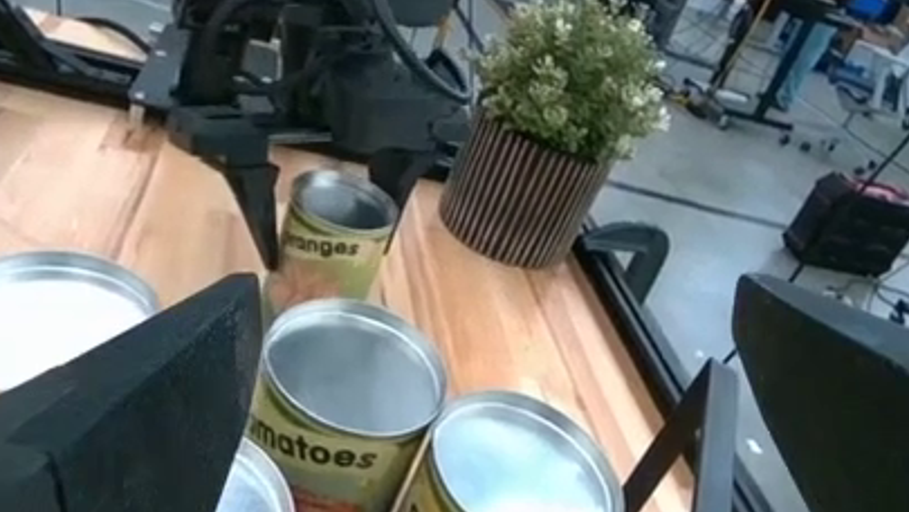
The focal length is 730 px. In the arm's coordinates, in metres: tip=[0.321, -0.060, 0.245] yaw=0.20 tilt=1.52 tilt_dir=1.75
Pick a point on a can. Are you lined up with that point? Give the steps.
Can: pixel (508, 510)
Going straight down, the gripper lands: below the image
Error right in the image ≈ 0.051 m
Error up in the image ≈ 0.070 m
Image right, in the arm's axes = (cos(yaw), sin(yaw)) = (cos(0.20), sin(0.20)) = (0.980, 0.199)
Image up, in the arm's axes = (-sin(yaw), cos(yaw)) = (-0.199, 0.980)
Move = error right * image right + error up * image up = 0.051 * (0.980, 0.199) + 0.070 * (-0.199, 0.980) = (0.036, 0.079) m
Target = tip + move = (0.321, -0.060) + (0.036, 0.079) = (0.357, 0.019) m
Length of the move = sqrt(0.036^2 + 0.079^2) = 0.087 m
Lined up (within 0.02 m)? 0.087 >= 0.02, so no
